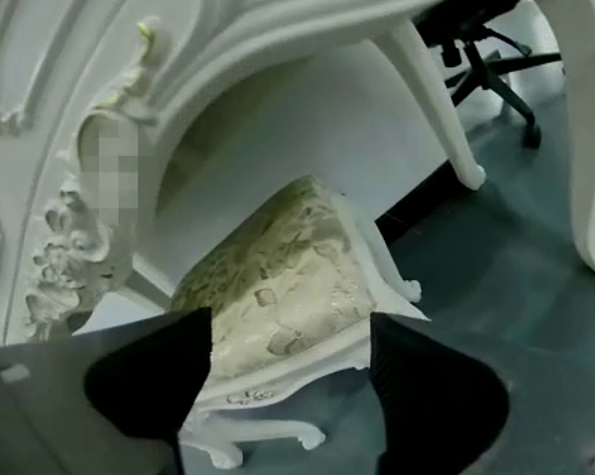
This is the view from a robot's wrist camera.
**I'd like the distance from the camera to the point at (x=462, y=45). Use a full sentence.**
The depth of the point at (x=462, y=45) is 21.9 inches.

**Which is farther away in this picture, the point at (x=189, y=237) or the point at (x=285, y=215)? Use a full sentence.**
Of the pair the point at (x=189, y=237) and the point at (x=285, y=215), the one farther out is the point at (x=189, y=237).

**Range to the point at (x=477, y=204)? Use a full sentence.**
The scene depth at the point at (x=477, y=204) is 20.7 inches.

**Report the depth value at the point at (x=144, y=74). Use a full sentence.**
The distance between the camera and the point at (x=144, y=74) comes out to 2.8 inches.

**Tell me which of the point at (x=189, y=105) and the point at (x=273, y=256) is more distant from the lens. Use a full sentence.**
Checking the point at (x=189, y=105) against the point at (x=273, y=256), the farther from the camera turns out to be the point at (x=273, y=256).

